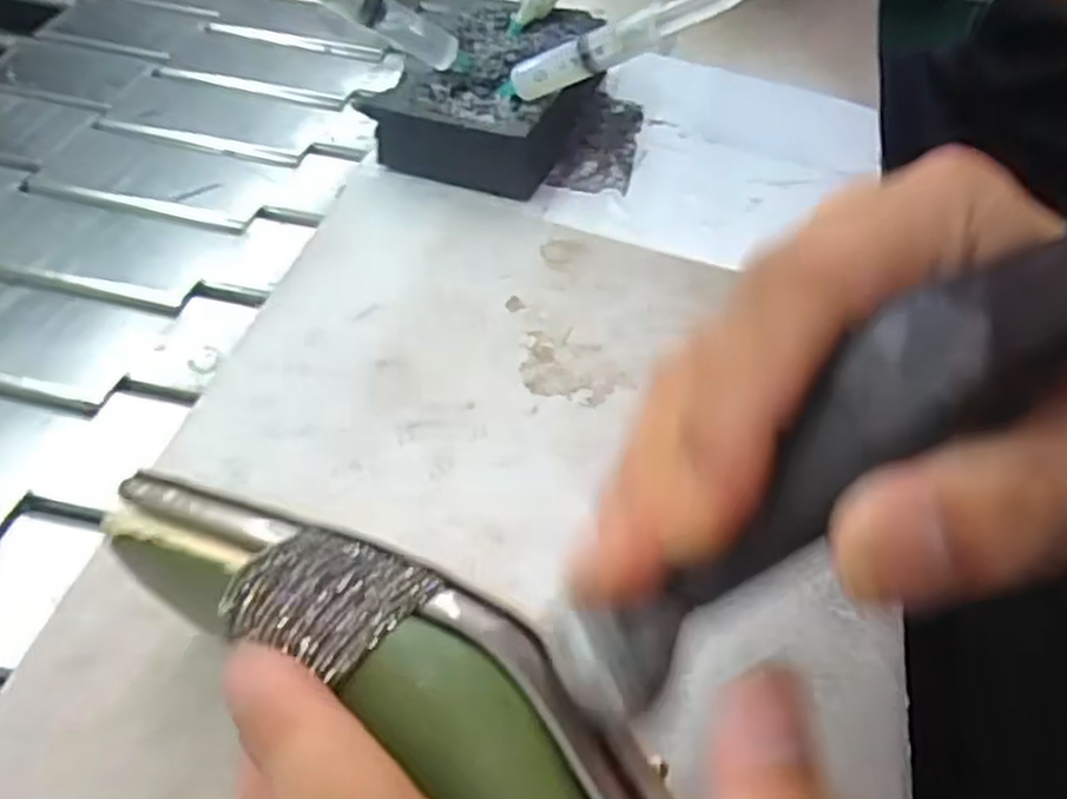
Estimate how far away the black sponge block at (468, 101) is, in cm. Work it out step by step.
Opposite edges: (352, 99), (593, 97)
Actual size ~ 12.0 cm
Size in the image = sqrt((593 - 352)**2 + (99 - 97)**2) = 241 px
Focal length ~ 860 px
Distance from the camera = focal length * actual size / size in the image = 860 * 12.0 / 241 = 42.8 cm
